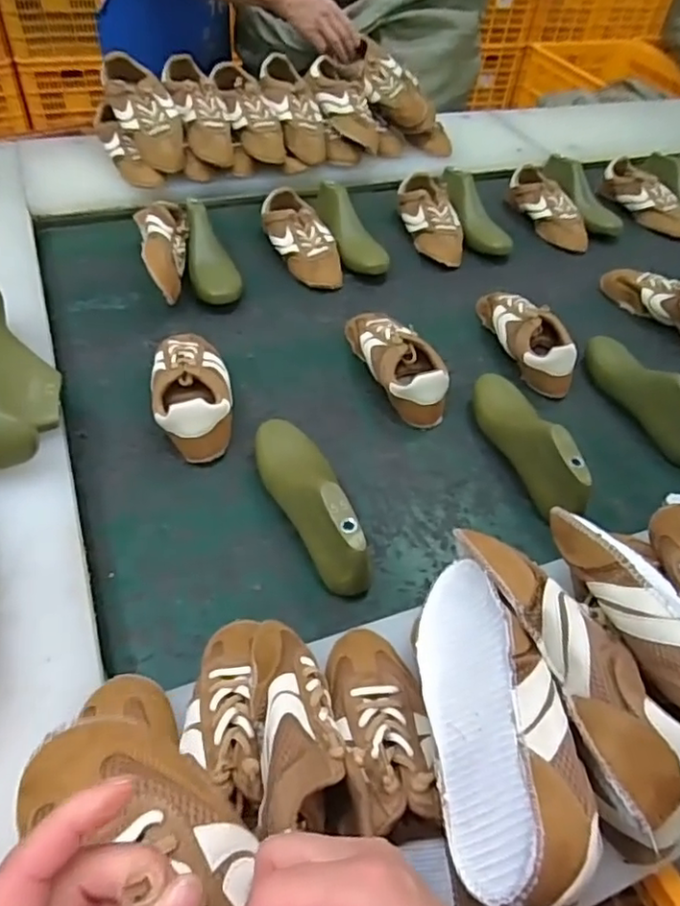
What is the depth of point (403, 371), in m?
0.781
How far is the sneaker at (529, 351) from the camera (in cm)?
87.3
